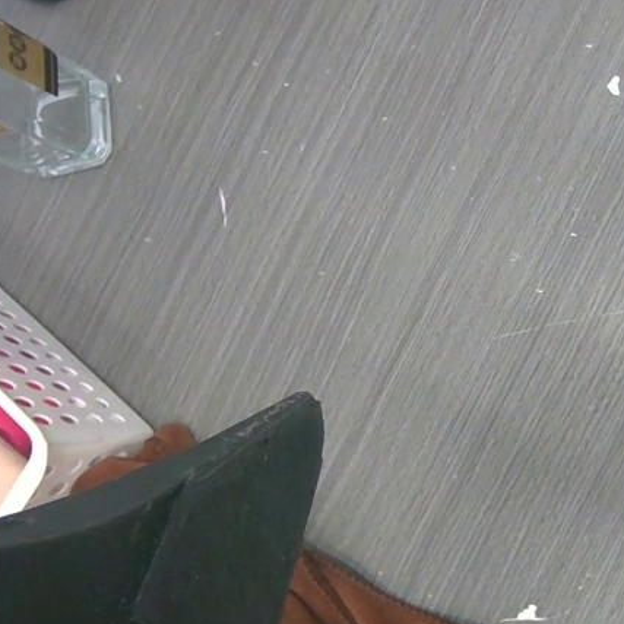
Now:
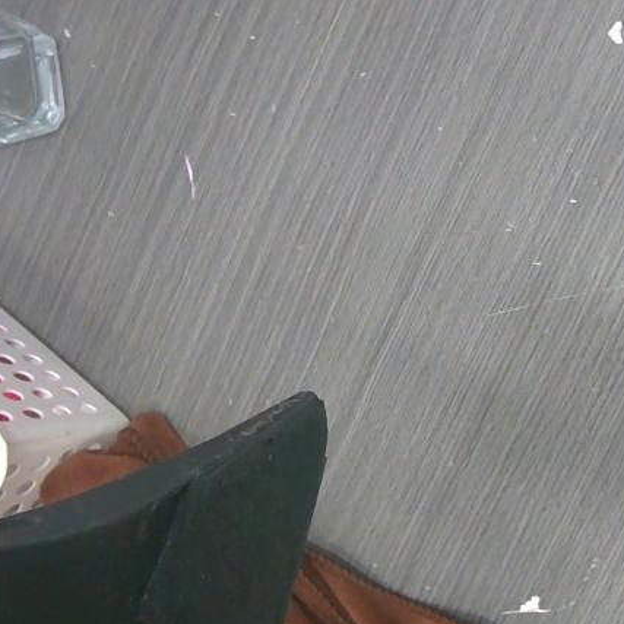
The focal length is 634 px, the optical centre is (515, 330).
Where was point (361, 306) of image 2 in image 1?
[376, 327]
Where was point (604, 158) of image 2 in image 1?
[602, 196]
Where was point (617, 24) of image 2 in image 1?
[615, 78]
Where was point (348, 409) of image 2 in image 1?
[360, 424]
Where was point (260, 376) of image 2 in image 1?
[279, 391]
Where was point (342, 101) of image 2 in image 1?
[365, 142]
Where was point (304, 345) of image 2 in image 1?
[322, 363]
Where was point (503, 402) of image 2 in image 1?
[505, 419]
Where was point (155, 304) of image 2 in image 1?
[184, 323]
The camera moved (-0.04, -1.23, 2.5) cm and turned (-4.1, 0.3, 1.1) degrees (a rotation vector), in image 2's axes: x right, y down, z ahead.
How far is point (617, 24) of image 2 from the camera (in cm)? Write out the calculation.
Match in image 1: (615, 78)
Lens distortion: small
With the camera's turn undone = (615, 78) rotated by (4.1, -0.3, -1.1) degrees = (609, 22)
Shift in x = 609 - 617 = -8 px, too small to triangulate
Depth ~ 30.1 cm
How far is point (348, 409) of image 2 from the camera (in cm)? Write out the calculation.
Match in image 1: (360, 424)
Lens distortion: small
With the camera's turn undone = (360, 424) rotated by (4.1, -0.3, -1.1) degrees = (359, 381)
Shift in y = 381 - 409 = -28 px
Pixels from centre = 381 - 330 = 51 px
Depth = (focal length * move down - pixels from centre * move ahead) / shift = (634 * (-1.23) - 51 * 2.5) / (-28) = (-779.82 - 127.5) / (-28) = -907.32 / (-28) = 32.4 cm
